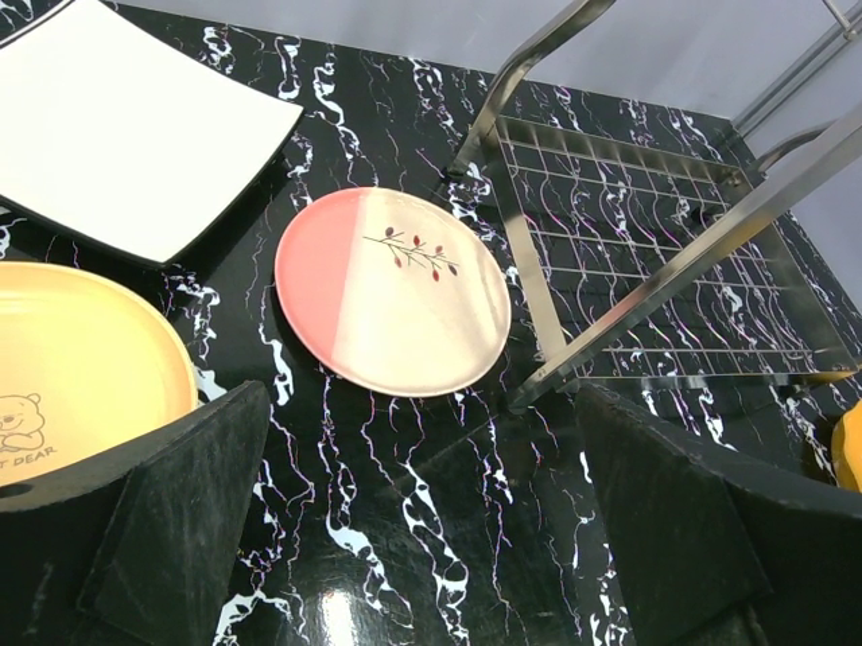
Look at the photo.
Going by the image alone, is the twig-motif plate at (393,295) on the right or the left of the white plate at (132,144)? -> right
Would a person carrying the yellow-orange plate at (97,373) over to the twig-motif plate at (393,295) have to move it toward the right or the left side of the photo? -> right
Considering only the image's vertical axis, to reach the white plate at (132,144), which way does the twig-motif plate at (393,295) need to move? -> up
